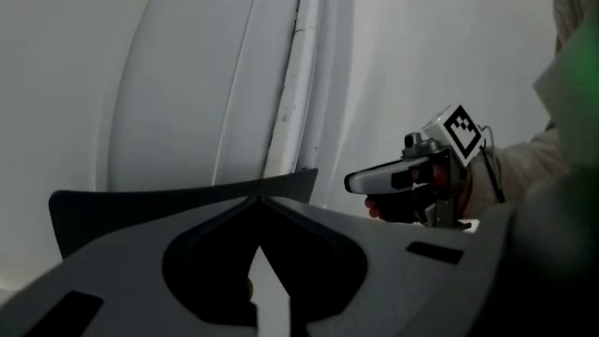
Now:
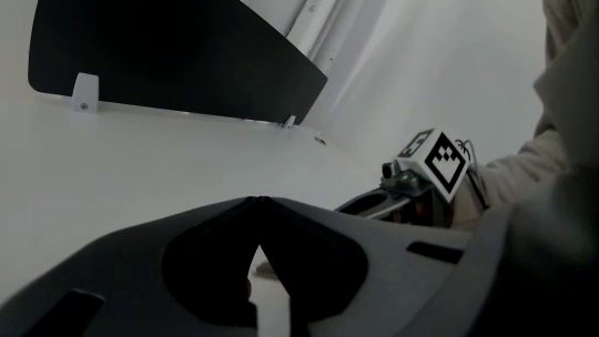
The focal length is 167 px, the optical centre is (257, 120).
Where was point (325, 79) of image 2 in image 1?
[315, 170]
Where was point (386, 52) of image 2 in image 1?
[366, 113]
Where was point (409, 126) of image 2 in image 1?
hidden
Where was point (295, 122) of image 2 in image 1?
hidden
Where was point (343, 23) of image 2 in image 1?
[318, 110]
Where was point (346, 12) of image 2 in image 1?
[318, 98]
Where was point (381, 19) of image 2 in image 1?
[351, 80]
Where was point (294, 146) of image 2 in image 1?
hidden
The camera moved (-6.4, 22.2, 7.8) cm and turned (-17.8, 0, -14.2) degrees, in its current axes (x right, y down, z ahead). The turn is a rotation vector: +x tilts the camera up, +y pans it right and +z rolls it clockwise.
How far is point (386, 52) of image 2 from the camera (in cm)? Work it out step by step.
Match in image 1: (366, 113)
Lens distortion: too large to triangulate
Estimated depth ≈ 74.8 cm
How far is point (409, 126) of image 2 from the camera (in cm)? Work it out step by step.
Match in image 1: hidden, so can't triangulate
Estimated depth ≈ 68.0 cm
